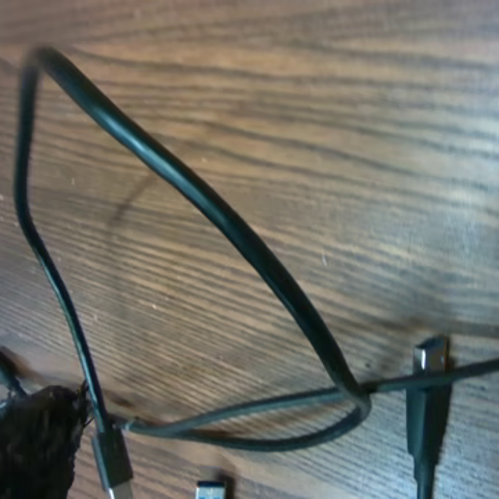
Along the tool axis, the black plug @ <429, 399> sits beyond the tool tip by 38 millimeters.
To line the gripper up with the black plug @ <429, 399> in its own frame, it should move 39 millimeters to the right and 32 millimeters down.
